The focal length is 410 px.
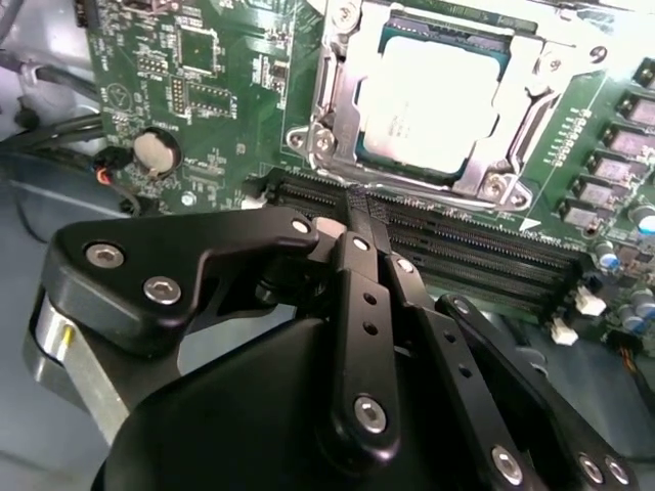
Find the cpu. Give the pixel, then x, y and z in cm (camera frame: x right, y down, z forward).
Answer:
(435, 97), at (3.8, -5.1, 14.0)

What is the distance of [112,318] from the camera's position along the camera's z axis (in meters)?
0.067

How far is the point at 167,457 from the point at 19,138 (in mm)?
232

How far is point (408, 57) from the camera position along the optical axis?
13.5 centimetres

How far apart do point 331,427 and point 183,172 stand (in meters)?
0.167

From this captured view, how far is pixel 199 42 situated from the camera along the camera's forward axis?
0.519 ft

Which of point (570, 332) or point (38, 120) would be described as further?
point (38, 120)

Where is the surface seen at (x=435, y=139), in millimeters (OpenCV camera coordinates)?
(40, -38, 149)

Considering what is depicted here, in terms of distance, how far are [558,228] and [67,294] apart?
0.561 feet

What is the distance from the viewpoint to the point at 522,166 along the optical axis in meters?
0.150

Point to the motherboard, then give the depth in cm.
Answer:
[206,83], 16.7 cm

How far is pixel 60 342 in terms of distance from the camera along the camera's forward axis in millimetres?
73

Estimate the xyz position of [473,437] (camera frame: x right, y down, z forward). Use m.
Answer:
(0.024, 0.032, 0.066)

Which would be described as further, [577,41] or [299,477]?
[577,41]

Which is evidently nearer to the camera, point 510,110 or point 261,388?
point 261,388

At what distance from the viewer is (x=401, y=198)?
0.575 ft

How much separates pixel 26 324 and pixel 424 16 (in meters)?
0.185

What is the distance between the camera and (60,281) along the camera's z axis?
67 mm

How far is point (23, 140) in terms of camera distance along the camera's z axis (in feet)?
0.702
